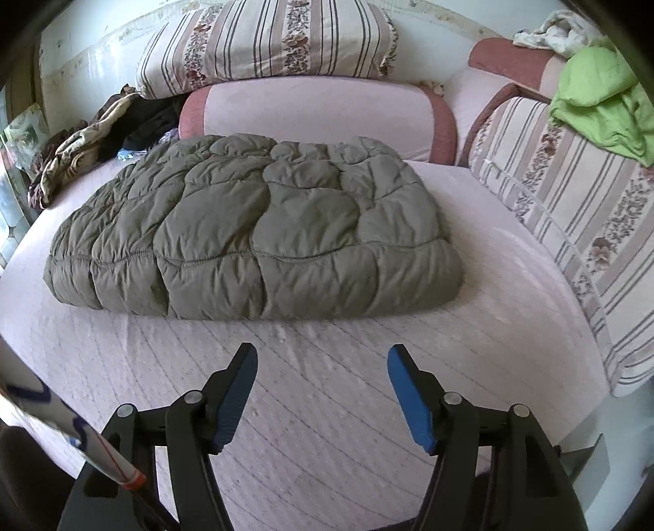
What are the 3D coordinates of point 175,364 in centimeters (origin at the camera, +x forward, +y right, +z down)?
(22.0, -15.3, 8.5)

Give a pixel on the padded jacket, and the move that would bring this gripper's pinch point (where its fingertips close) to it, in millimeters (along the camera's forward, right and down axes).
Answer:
[254,229], offset (96, -65, -86)

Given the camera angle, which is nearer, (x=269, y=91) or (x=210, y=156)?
(x=210, y=156)

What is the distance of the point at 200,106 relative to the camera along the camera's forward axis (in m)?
0.509

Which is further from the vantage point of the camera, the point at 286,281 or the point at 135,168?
the point at 135,168

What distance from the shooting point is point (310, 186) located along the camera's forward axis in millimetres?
271

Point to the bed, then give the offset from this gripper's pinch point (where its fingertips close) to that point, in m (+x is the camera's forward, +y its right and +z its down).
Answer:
[328, 408], offset (0.080, 0.004, 0.078)

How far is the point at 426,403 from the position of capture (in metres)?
0.073

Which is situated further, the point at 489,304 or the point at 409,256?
the point at 489,304

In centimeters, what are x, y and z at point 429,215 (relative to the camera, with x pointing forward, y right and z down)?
(24.8, 11.6, -7.3)

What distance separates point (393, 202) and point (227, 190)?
18.4 centimetres

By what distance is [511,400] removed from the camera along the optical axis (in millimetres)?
205

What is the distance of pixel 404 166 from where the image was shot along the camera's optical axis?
33.8cm

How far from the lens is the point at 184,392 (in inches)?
7.91

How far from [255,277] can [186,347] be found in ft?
0.390

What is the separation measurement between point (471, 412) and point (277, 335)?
0.218 meters

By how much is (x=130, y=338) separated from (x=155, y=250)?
12.4cm

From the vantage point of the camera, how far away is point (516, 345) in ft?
0.824

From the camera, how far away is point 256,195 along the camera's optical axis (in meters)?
0.243
